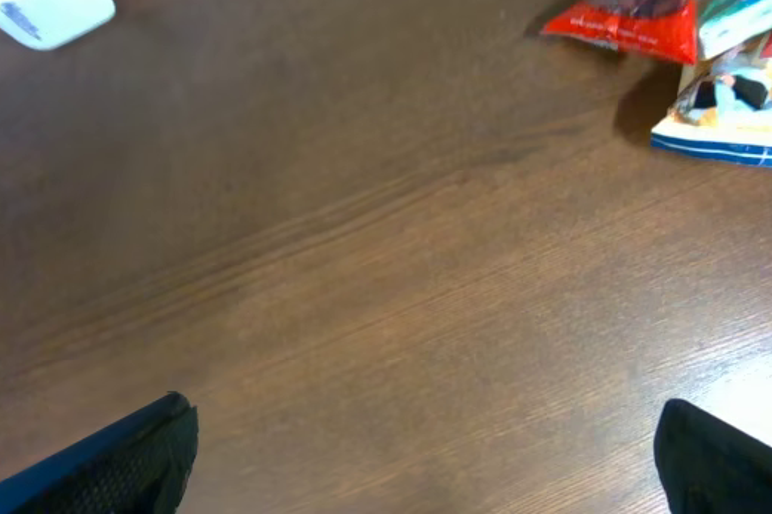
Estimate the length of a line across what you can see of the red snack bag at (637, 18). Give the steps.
Actual size ≈ 9.1 cm
Edge pixels: (562, 13), (695, 22)
Size in pixels = √((695 − 562)² + (22 − 13)²) = 133 px
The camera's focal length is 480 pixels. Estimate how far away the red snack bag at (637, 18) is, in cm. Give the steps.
Distance from the camera = focal length × actual size / size in pixels = 480 × 9.1 / 133 = 32.8 cm
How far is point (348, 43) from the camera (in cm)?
40.3
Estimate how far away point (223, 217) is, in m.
0.389
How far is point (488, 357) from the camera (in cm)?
35.0
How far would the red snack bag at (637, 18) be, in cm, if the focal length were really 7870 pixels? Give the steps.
Distance from the camera = focal length × actual size / size in pixels = 7870 × 9.1 / 133 = 538.5 cm
